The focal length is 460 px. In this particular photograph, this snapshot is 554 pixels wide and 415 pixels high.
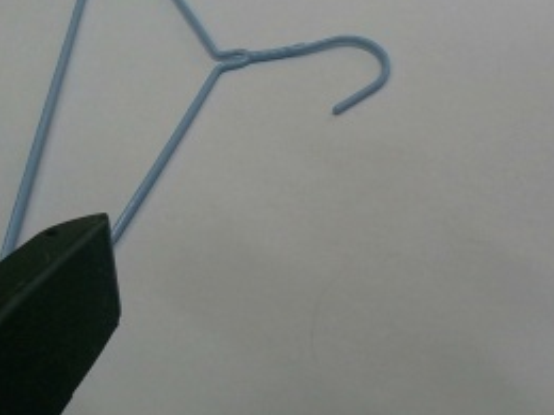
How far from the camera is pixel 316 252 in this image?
0.207 meters

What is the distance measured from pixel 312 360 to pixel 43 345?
0.419 feet

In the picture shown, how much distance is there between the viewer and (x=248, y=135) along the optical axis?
25.0 centimetres

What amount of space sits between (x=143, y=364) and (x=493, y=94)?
21.9 centimetres

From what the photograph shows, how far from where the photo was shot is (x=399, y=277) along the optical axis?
7.70 inches

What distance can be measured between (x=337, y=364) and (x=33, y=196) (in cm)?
17.5

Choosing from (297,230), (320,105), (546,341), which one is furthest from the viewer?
(320,105)

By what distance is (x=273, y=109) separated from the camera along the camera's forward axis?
0.258 metres

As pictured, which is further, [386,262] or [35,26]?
[35,26]

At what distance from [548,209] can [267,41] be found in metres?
0.187

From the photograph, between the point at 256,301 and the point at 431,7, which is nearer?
the point at 256,301

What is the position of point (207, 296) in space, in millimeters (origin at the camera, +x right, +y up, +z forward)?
(-30, -39, 201)

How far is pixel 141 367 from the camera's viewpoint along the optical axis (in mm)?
188

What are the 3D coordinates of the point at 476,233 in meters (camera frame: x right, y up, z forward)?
(0.089, -0.011, 0.203)

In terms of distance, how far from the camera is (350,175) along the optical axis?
0.747ft

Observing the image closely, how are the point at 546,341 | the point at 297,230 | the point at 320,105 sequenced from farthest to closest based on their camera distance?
the point at 320,105 > the point at 297,230 > the point at 546,341

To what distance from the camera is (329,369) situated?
0.585 ft

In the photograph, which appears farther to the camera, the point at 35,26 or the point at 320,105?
the point at 35,26

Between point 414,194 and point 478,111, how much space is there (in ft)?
0.213

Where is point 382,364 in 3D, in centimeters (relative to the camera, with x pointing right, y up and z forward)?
(4.1, -6.1, 17.7)

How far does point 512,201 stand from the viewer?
20.9cm

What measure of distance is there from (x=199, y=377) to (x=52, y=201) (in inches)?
4.84

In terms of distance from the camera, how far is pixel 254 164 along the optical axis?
238 millimetres
